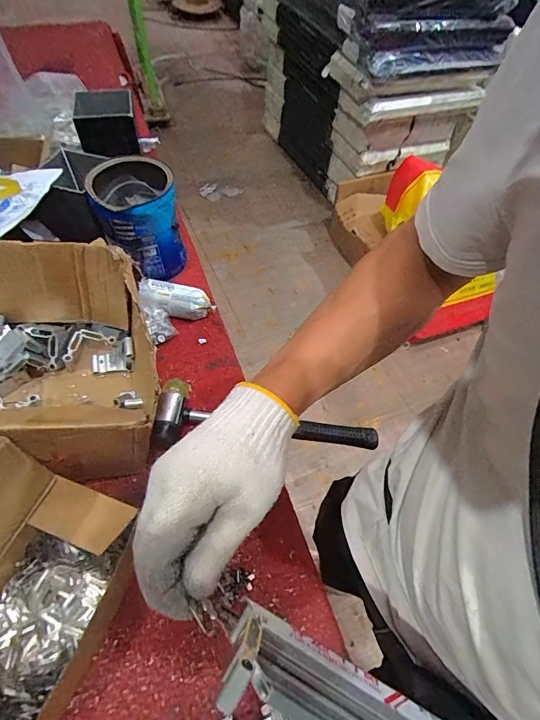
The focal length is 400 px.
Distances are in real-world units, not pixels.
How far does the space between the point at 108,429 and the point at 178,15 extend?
4.831ft

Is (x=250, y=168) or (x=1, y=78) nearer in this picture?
(x=1, y=78)

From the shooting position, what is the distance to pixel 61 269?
0.454 meters

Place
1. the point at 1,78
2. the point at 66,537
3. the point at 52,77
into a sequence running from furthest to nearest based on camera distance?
the point at 52,77
the point at 1,78
the point at 66,537

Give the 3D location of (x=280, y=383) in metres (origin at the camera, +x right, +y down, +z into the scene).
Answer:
(0.008, 0.018, 0.313)

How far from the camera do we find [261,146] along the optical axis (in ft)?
5.513

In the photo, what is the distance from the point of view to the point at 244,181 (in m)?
1.630

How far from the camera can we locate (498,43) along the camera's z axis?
49.25 inches

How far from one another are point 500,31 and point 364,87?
43.8 centimetres

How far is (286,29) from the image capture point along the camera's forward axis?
51.82 inches

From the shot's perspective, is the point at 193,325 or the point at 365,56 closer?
the point at 193,325

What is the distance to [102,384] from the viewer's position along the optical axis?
0.505 m

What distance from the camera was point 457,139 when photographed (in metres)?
1.555

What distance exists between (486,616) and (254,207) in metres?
1.613

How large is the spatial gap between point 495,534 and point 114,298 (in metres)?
0.453

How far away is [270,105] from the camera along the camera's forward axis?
1.503 metres

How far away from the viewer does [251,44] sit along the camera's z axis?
1509 mm

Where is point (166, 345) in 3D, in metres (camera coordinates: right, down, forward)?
(-0.150, -0.021, 0.574)

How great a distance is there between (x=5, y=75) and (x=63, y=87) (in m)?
0.107

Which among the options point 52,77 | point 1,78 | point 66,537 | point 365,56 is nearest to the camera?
point 66,537

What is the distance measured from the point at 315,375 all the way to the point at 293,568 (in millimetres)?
239

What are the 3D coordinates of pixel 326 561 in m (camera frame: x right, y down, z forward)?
(0.083, 0.293, 0.576)

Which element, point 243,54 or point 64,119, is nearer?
point 64,119
